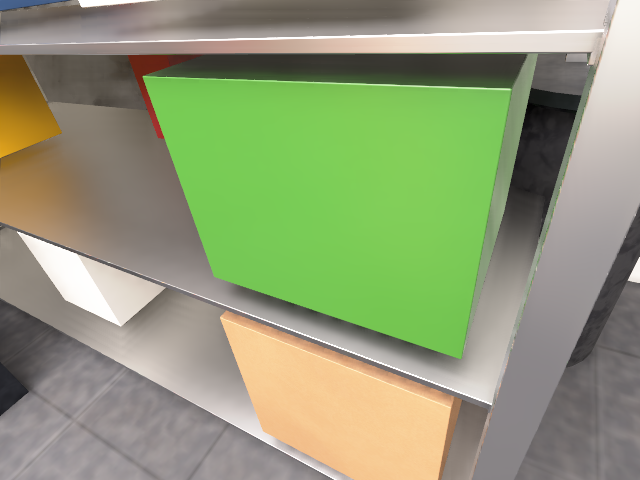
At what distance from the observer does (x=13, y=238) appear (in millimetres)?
2110

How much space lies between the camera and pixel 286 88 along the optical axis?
1.354 ft

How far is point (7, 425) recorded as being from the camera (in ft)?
4.113

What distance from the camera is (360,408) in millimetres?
696

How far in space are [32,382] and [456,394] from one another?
59.87 inches

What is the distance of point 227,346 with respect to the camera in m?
1.352

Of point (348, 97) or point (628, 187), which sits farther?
point (348, 97)

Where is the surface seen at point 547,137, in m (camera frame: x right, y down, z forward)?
(0.512, -0.231, 0.861)

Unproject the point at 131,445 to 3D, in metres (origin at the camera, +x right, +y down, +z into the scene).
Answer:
(-0.570, 0.621, 1.156)

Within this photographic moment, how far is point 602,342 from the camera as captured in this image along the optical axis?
127.3 centimetres

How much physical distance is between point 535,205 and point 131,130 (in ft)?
5.071

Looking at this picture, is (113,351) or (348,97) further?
(113,351)

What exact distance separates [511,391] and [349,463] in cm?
55.7

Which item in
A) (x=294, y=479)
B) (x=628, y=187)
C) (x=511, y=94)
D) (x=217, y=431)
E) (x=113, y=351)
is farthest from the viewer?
(x=113, y=351)

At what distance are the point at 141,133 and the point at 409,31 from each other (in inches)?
60.09

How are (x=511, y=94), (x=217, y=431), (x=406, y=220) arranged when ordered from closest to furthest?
(x=511, y=94) → (x=406, y=220) → (x=217, y=431)

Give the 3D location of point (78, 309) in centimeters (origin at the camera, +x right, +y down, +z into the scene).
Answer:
(-100.3, 28.9, 158.9)

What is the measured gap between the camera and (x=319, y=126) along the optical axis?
0.420 m

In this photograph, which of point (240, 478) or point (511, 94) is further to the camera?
point (240, 478)

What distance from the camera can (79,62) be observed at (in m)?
2.298

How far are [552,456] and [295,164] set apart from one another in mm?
1077

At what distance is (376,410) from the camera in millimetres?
673

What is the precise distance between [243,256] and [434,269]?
318mm
